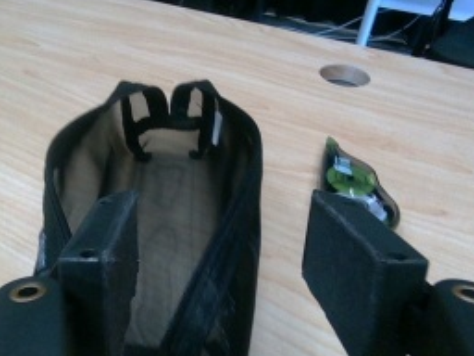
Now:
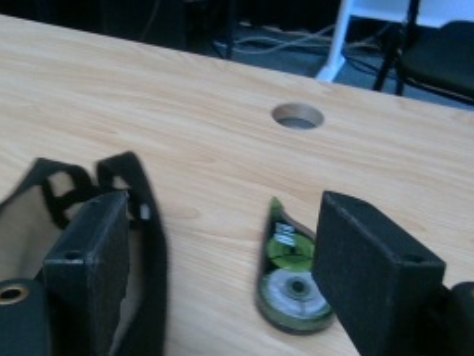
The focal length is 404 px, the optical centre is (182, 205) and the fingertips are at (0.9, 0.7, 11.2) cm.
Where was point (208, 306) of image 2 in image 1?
[272, 222]
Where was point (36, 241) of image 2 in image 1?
[114, 160]
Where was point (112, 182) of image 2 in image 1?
[186, 108]
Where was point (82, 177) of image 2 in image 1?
[159, 101]
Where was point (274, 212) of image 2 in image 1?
[331, 149]
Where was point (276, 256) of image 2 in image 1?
[336, 181]
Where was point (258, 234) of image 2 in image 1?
[313, 168]
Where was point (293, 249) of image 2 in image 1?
[351, 177]
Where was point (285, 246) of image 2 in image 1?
[343, 175]
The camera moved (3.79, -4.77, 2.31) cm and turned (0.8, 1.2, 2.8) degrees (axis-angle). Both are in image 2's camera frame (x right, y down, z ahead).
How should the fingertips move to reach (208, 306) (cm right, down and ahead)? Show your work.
Match in image 1: (272, 222)
Lens distortion: small
With the camera's turn undone = (272, 222) rotated by (-0.8, -1.2, -2.8) degrees = (264, 223)
Disparity in y = 223 - 306 = -83 px
Pixels from centre = 223 - 205 = 18 px
Depth = (focal length * move down - pixels from centre * move ahead) / disparity = (404 * (-4.77) - 18 * 2.31) / (-83) = (-1927.08 - 41.58) / (-83) = -1968.66 / (-83) = 23.7 cm
Right of the camera = (x - centre x) * depth / focal length = (208 - 182) * 23.7 / 404 = 1.5 cm
Down from the camera = (y - centre y) * depth / focal length = (306 - 205) * 23.7 / 404 = 5.9 cm
Offset = (right, down, depth) - fingertips = (1.5, 5.9, 23.7) - (0.9, 0.7, 11.2) = (0.6, 5.2, 12.5) cm
Between the fingers? no
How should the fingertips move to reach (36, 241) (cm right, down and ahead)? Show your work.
Match in image 1: (114, 160)
Lens distortion: small
With the camera's turn undone = (114, 160) rotated by (-0.8, -1.2, -2.8) degrees = (103, 169)
Disparity in y = 169 - 241 = -72 px
Pixels from centre = 169 - 205 = -36 px
Depth = (focal length * move down - pixels from centre * move ahead) / disparity = (404 * (-4.77) - (-36) * 2.31) / (-72) = (-1927.08 - (-83.16)) / (-72) = -1843.92 / (-72) = 25.6 cm
Right of the camera = (x - centre x) * depth / focal length = (36 - 182) * 25.6 / 404 = -9.3 cm
Down from the camera = (y - centre y) * depth / focal length = (241 - 205) * 25.6 / 404 = 2.3 cm
Offset = (right, down, depth) - fingertips = (-9.3, 2.3, 25.6) - (0.9, 0.7, 11.2) = (-10.2, 1.6, 14.4) cm
Between the fingers? no
